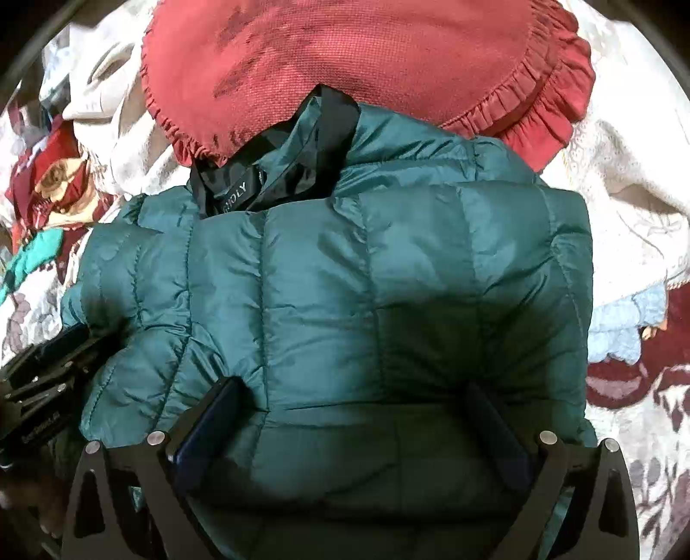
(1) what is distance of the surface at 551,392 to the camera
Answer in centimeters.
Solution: 8.5 centimeters
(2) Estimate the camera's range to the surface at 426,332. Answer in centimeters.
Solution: 10.3 centimeters
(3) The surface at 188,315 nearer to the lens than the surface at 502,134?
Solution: yes
